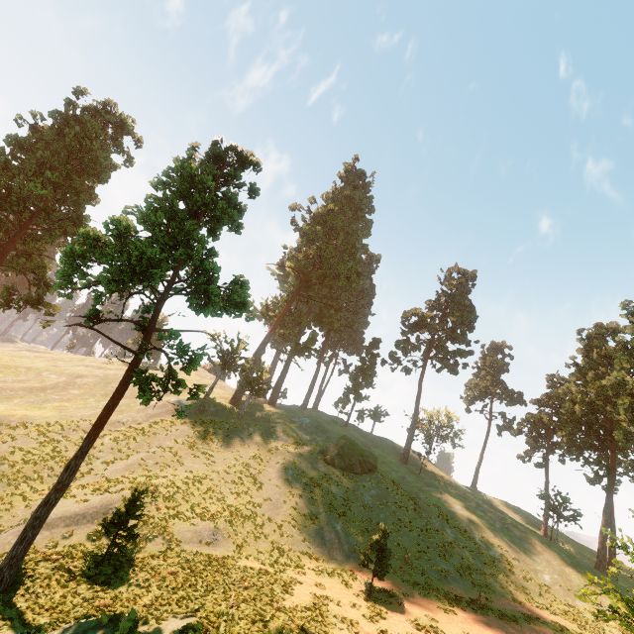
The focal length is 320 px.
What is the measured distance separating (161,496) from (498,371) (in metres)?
65.3

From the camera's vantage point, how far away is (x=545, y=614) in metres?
22.6

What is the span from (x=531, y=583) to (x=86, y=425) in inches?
1638

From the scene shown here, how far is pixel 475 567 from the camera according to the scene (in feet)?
85.3

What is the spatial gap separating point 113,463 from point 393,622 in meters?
23.3

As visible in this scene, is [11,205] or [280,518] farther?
[11,205]

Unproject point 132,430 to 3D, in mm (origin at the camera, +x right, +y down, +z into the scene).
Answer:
(-18058, 11087, 30984)

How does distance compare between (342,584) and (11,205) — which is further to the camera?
(11,205)

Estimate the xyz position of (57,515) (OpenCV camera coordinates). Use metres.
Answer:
(-14.26, 10.94, 17.45)

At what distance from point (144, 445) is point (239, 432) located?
9181mm

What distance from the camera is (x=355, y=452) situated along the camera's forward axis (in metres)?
34.0

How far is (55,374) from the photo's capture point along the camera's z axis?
138 ft

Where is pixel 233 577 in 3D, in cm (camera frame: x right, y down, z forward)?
(-433, 1346, 1641)

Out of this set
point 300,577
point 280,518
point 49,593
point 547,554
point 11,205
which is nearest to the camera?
point 49,593

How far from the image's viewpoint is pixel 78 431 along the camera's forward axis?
95.3ft

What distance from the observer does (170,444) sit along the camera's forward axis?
1154 inches

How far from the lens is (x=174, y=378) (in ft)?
46.0

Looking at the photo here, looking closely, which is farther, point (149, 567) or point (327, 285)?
point (327, 285)

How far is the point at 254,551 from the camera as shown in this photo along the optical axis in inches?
784

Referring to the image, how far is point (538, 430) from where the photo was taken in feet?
156

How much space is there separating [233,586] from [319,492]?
1330cm

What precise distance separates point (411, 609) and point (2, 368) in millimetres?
50924

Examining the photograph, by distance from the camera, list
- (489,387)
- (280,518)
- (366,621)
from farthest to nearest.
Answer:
1. (489,387)
2. (280,518)
3. (366,621)
